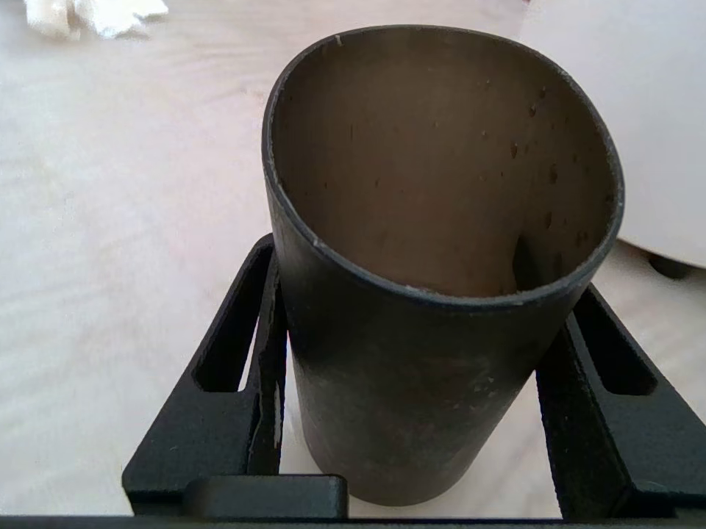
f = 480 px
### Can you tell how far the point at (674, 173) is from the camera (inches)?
Roughly 8.9 inches.

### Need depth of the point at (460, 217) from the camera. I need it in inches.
Roughly 5.6 inches.

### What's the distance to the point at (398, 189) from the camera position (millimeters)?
Roughly 143 millimeters.

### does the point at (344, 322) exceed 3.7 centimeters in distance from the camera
Yes.

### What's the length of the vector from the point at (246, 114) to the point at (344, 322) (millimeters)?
Roughly 225 millimeters.

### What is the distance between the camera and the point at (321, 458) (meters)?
Roughly 0.142 meters.

